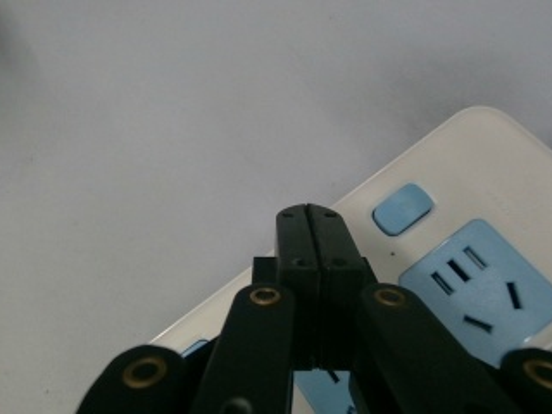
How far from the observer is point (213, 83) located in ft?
0.630

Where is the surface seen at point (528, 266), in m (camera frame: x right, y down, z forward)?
(0.074, 0.018, 0.112)

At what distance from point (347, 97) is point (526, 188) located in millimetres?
85

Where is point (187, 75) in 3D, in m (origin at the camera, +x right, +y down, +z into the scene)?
(-0.047, -0.070, 0.197)

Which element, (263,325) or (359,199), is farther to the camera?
(359,199)

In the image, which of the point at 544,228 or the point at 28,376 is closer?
the point at 544,228

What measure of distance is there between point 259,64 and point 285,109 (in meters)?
0.032

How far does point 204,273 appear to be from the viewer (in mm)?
159

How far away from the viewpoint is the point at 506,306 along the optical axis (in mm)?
109

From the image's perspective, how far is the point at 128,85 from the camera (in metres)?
0.203

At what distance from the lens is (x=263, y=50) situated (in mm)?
194

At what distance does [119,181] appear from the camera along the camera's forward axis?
18.3 cm

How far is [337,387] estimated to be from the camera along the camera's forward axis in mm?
107

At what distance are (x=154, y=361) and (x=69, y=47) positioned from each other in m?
0.231

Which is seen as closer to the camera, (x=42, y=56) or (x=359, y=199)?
(x=359, y=199)

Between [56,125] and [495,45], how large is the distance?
225 mm

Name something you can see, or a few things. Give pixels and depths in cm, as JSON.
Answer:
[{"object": "small blue switch", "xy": [401, 207], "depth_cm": 12.4}, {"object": "blue socket", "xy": [485, 288], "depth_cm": 11.1}]

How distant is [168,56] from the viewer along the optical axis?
0.672 feet
